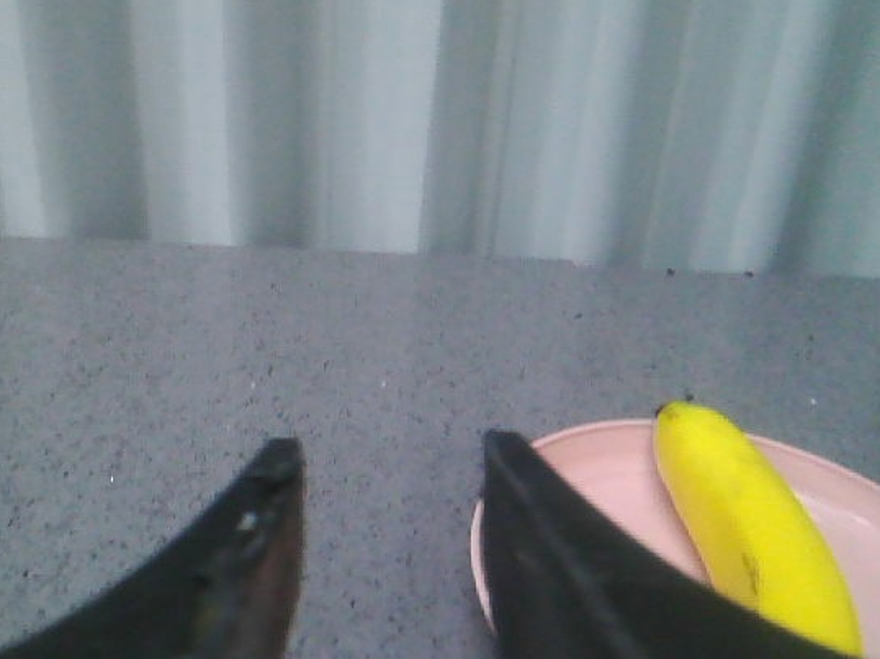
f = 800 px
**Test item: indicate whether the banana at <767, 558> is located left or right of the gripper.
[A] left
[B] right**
B

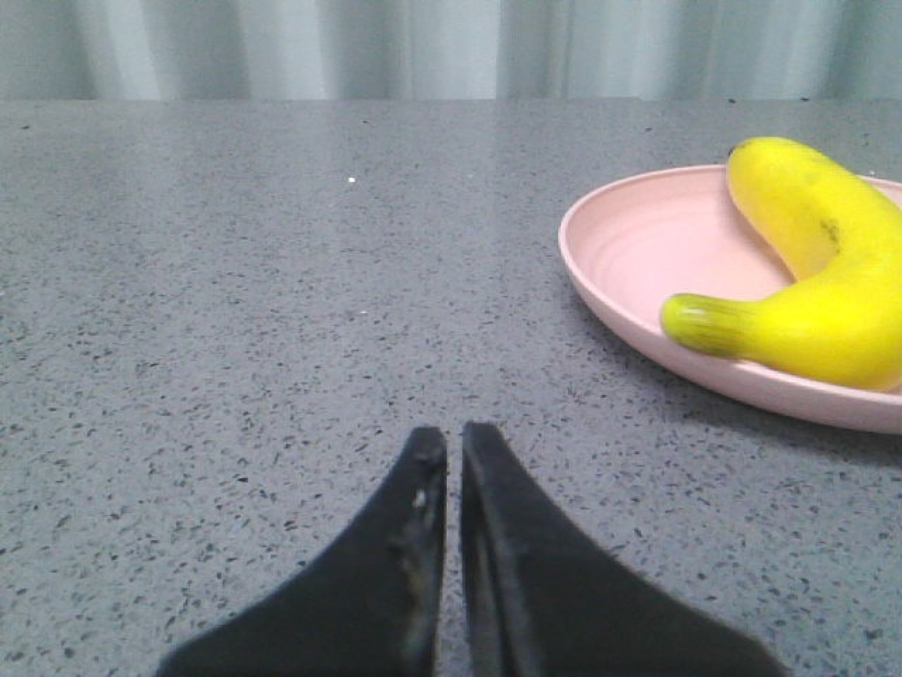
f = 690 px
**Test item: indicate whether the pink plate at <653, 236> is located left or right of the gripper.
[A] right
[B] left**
A

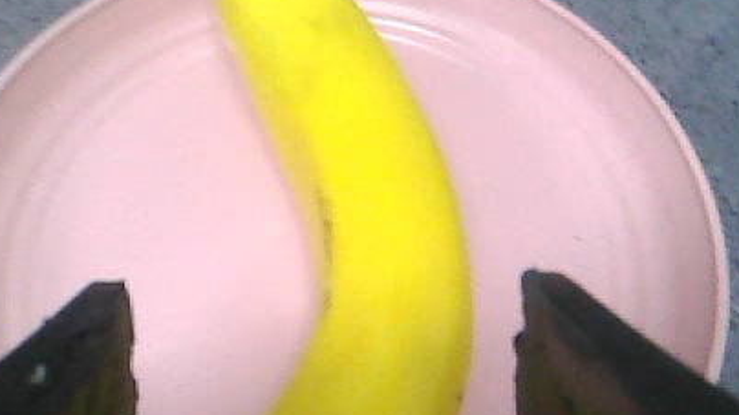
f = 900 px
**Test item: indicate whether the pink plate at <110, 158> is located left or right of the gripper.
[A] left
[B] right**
A

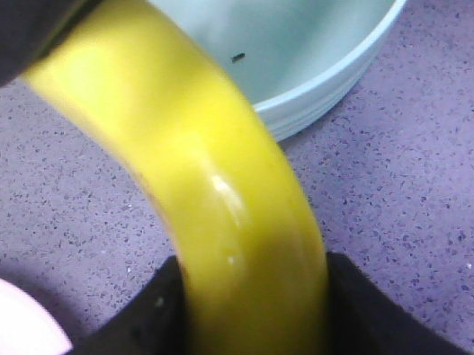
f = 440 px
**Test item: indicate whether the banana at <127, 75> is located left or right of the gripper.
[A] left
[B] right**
A

